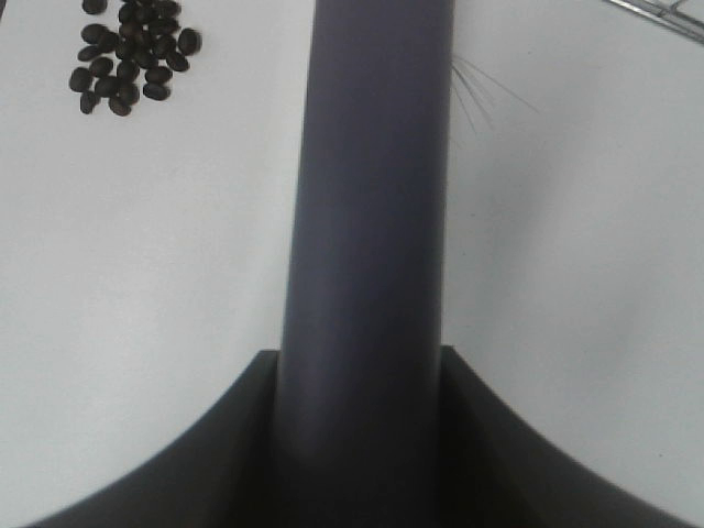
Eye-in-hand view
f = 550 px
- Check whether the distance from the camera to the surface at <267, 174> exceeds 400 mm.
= No.
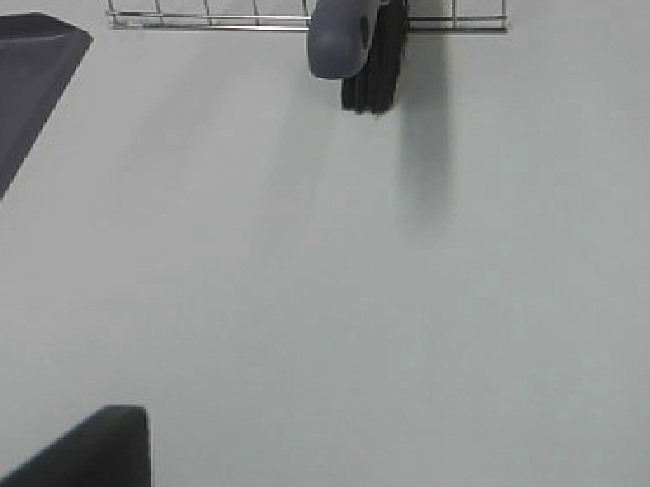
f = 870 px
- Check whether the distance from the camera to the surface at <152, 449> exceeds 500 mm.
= No.
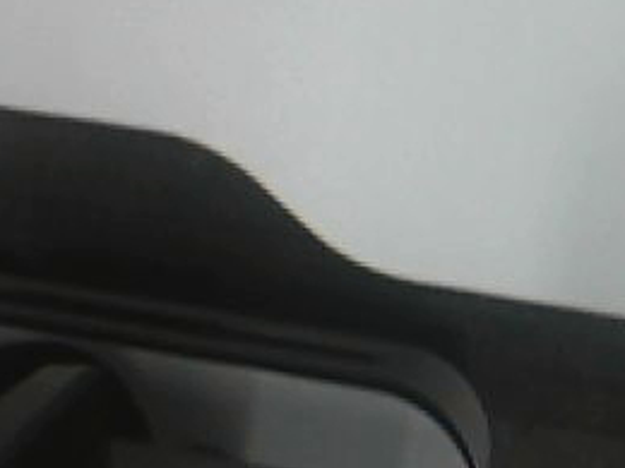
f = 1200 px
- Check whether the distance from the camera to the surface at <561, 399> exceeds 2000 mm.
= No.
